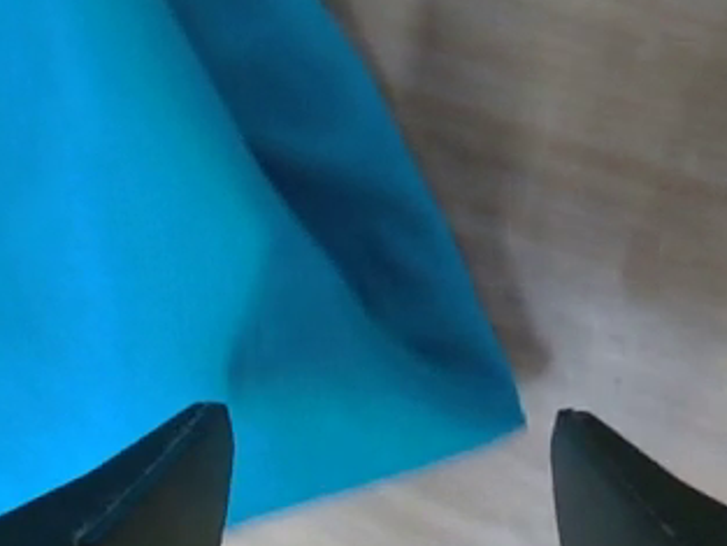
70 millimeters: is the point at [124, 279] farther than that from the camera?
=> Yes.
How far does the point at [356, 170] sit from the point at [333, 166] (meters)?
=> About 0.004 meters.
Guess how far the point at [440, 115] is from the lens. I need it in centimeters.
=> About 17.3 centimeters.
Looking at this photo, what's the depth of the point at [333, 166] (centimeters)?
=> About 17.3 centimeters.
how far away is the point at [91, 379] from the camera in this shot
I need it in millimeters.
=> About 185 millimeters.
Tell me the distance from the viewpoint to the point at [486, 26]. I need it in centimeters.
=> About 16.4 centimeters.
